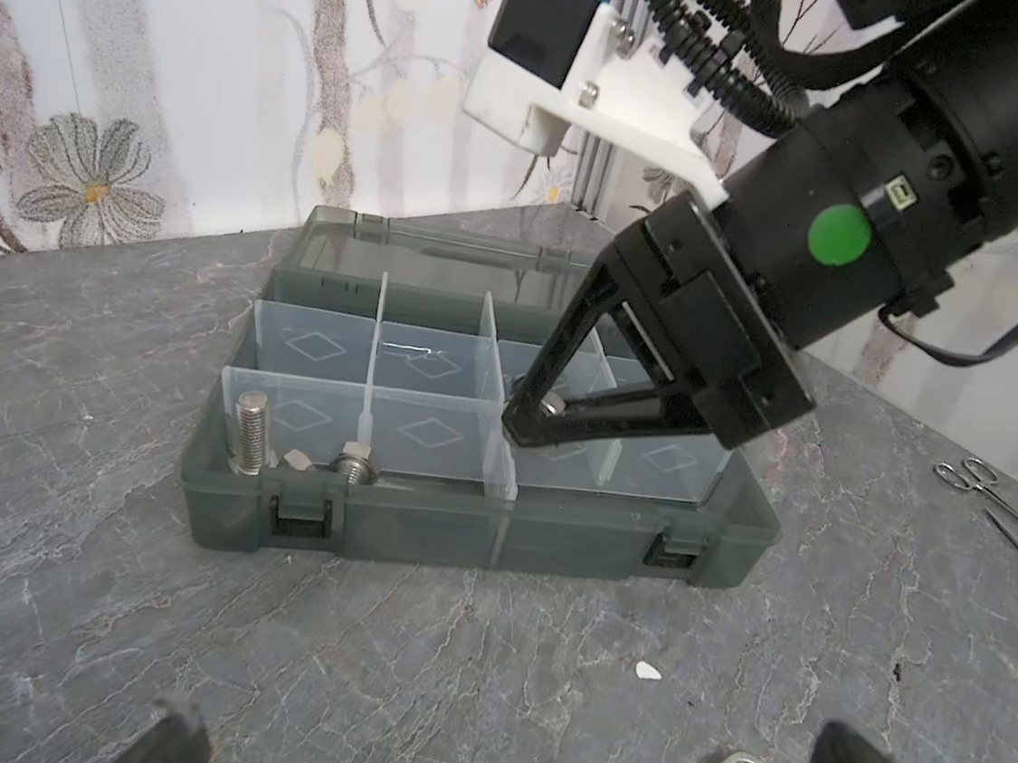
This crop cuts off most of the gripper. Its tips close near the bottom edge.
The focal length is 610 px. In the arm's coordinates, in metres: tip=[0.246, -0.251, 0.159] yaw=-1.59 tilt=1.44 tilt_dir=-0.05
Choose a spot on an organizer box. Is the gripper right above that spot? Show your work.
Organizer box: at (414, 525)
Where the gripper would land: below the picture
Offset right in the picture ≈ -0.015 m
Offset up in the picture ≈ 0.151 m
Picture right, in the arm's axes = (cos(yaw), sin(yaw)) = (cos(-1.59), sin(-1.59)) = (-0.019, -1.000)
Picture up, in the arm's axes = (-sin(yaw), cos(yaw)) = (1.000, -0.019)
Move = offset right * picture right + offset up * picture up = -0.015 * (-0.019, -1.000) + 0.151 * (1.000, -0.019) = (0.151, 0.012) m
Goal = tip + move = (0.246, -0.251) + (0.151, 0.012) = (0.397, -0.239) m
Length of the move = sqrt(0.151^2 + 0.012^2) = 0.151 m
Lined up (within 0.02 m)? 0.151 >= 0.02, so no
